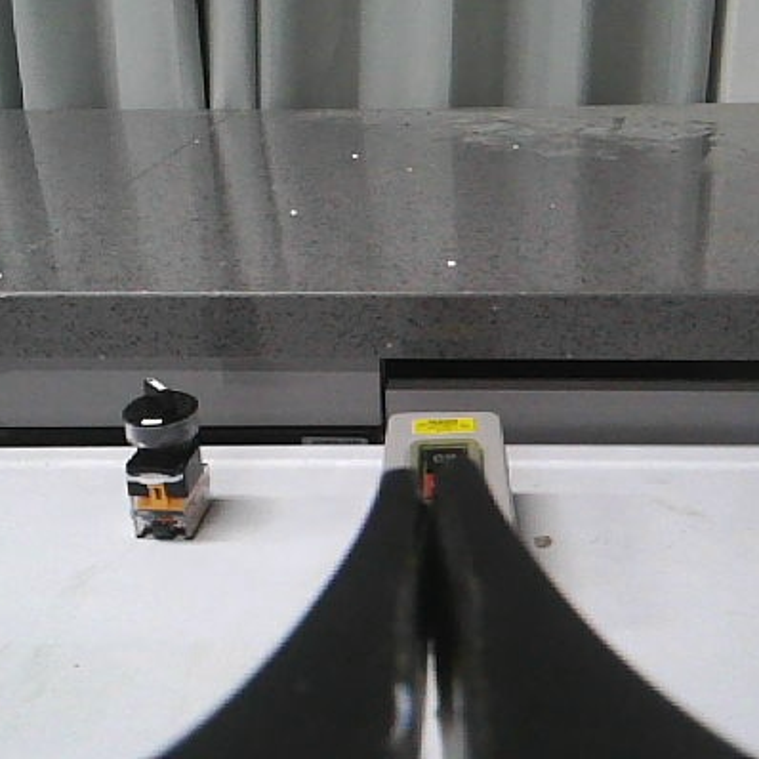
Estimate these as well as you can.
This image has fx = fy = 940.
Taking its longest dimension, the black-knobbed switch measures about 7.6 centimetres.
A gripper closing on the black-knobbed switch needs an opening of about 3.5 centimetres.
